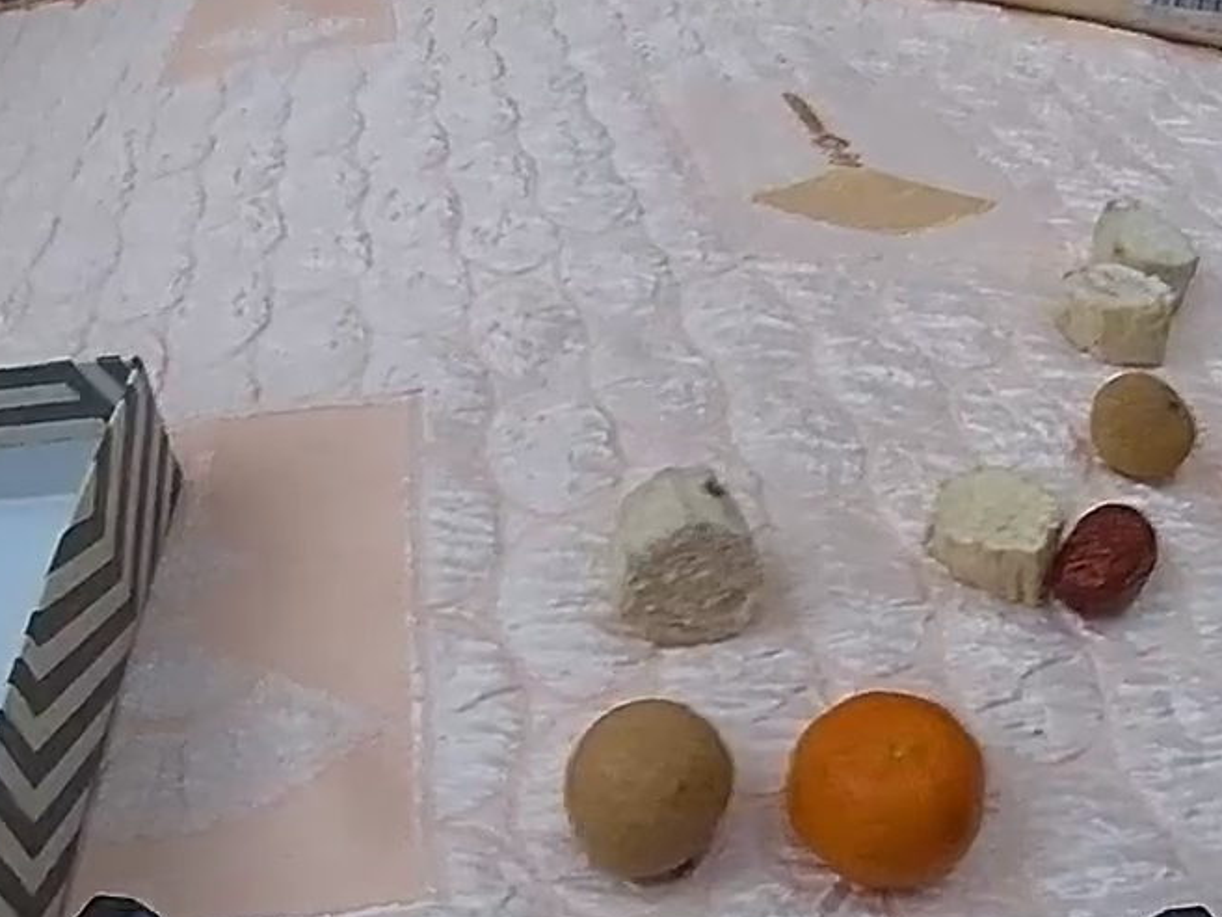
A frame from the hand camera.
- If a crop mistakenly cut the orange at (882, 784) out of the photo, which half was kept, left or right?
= left
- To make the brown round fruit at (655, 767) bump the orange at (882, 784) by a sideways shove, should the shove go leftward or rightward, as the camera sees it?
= rightward
